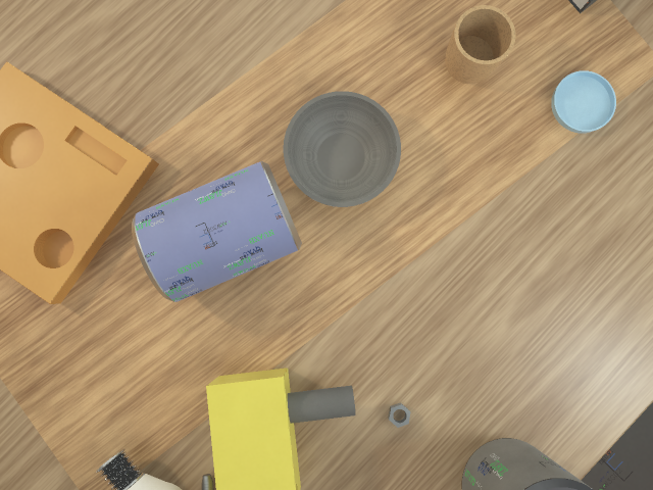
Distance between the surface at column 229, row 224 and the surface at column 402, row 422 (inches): 8.3
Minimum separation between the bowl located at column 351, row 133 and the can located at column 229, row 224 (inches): 0.5
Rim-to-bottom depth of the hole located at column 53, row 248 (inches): 0.6
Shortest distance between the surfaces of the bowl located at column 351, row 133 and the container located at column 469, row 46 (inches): 2.7
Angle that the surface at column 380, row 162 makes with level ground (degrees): 40
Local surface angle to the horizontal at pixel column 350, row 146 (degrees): 0
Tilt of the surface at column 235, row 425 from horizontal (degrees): 0
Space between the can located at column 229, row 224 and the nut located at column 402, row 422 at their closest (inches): 5.8
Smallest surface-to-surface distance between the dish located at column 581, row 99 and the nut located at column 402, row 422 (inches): 10.6
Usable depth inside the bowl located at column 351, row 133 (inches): 1.1
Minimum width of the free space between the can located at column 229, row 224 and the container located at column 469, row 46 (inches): 6.7
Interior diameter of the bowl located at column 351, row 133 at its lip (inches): 3.4
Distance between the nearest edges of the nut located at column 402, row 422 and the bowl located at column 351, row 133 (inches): 6.4
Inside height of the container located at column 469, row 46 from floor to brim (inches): 1.6
